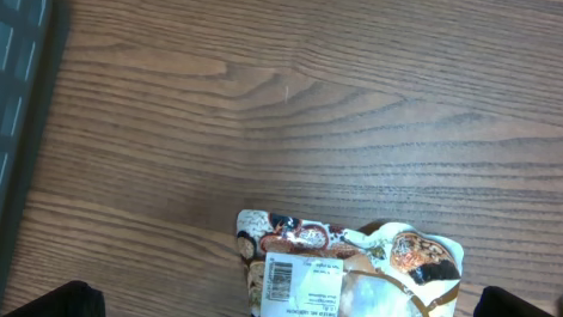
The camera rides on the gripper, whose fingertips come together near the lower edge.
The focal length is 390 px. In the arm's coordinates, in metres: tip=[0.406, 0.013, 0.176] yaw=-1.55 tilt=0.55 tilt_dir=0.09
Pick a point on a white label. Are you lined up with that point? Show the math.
White label: at (301, 279)
Spot straight below the gripper: (293, 243)
Offset right in the picture ≈ 0.006 m
Offset up in the picture ≈ -0.021 m
Picture right, in the arm's axes = (cos(yaw), sin(yaw)) = (cos(-1.55), sin(-1.55)) = (0.021, -1.000)
Picture up, in the arm's axes = (-sin(yaw), cos(yaw)) = (1.000, 0.021)
Move = offset right · picture right + offset up · picture up = 0.006 · (0.021, -1.000) + (-0.021) · (1.000, 0.021) = (-0.021, -0.006) m
Target = tip + move = (0.406, 0.013) + (-0.021, -0.006) = (0.385, 0.007) m
Distance to move = √((-0.021)² + (-0.006)²) = 0.022 m
Lined up (within 0.02 m)? 0.022 ≥ 0.02, so no
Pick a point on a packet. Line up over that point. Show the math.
Packet: at (352, 291)
Spot straight below the gripper: (293, 243)
Offset right in the picture ≈ 0.037 m
Offset up in the picture ≈ -0.030 m
Picture right, in the arm's axes = (cos(yaw), sin(yaw)) = (cos(-1.55), sin(-1.55)) = (0.021, -1.000)
Picture up, in the arm's axes = (-sin(yaw), cos(yaw)) = (1.000, 0.021)
Move = offset right · picture right + offset up · picture up = 0.037 · (0.021, -1.000) + (-0.030) · (1.000, 0.021) = (-0.029, -0.038) m
Target = tip + move = (0.406, 0.013) + (-0.029, -0.038) = (0.377, -0.025) m
Distance to move = √((-0.029)² + (-0.038)²) = 0.048 m
Already lined up (within 0.02 m)? 0.048 ≥ 0.02, so no
